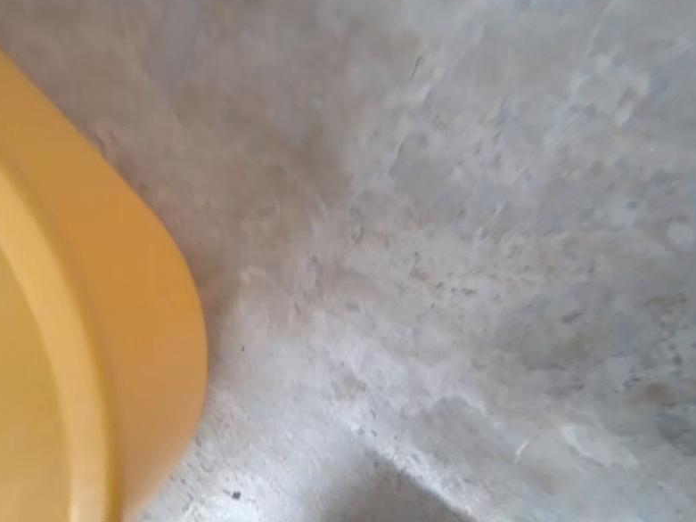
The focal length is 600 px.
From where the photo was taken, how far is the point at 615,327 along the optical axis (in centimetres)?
12.4

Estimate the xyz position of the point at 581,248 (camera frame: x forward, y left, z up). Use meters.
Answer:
(0.124, -0.049, 0.002)

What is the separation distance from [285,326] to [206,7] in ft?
0.216

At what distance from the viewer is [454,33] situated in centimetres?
12.5

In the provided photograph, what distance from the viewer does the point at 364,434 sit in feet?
0.437

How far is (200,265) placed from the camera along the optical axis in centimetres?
13.6

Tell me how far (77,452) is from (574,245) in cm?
9.9

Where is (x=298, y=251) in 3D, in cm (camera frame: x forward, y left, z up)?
(13.3, 1.1, 0.1)

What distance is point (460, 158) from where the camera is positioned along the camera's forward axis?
127 millimetres

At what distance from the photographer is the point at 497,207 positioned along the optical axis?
12.6cm

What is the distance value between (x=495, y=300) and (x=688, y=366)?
1.65 inches

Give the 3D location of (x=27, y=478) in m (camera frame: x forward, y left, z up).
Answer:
(0.144, 0.078, -0.050)

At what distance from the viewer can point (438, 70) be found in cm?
12.6

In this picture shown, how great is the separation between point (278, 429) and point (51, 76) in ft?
0.295

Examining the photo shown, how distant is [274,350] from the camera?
0.443 feet

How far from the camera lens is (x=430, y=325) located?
0.129m

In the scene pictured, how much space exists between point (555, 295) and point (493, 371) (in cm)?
2.0

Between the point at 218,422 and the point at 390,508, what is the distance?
0.044 meters
